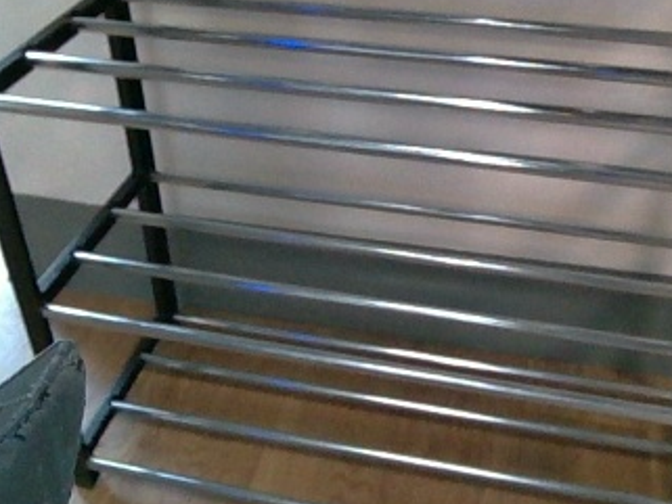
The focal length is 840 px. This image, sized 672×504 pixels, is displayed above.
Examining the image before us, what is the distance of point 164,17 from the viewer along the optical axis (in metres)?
0.66

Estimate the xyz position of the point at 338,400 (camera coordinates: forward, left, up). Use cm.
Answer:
(79.6, -0.3, -13.8)

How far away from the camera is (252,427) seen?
0.77 metres

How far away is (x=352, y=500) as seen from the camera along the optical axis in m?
0.71

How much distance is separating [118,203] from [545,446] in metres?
0.43

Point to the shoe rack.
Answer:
(426, 120)

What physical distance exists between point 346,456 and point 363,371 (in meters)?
0.07

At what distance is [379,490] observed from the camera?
0.72 meters

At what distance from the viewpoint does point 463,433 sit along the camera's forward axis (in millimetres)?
762

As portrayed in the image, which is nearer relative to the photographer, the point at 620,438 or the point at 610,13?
the point at 610,13

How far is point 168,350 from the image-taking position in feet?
2.81

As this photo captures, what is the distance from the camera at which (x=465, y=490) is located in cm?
71.5

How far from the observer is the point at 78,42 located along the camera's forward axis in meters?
0.68

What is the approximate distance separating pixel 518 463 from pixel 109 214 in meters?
0.41

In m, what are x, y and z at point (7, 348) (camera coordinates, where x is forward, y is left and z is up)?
(0.880, 0.339, -0.098)

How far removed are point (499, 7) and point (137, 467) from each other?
0.47 meters

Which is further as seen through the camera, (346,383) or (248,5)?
(346,383)

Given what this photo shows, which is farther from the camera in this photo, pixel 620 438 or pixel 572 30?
pixel 620 438
